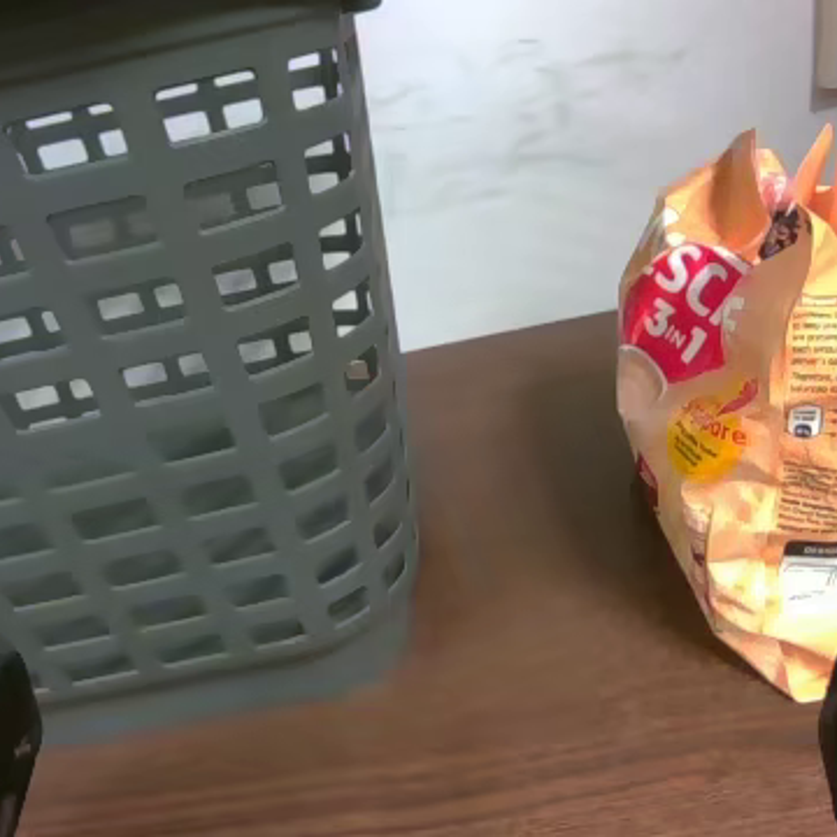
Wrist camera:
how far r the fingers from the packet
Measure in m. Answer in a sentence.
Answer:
The packet lies roughly 0.190 m from the fingertips.
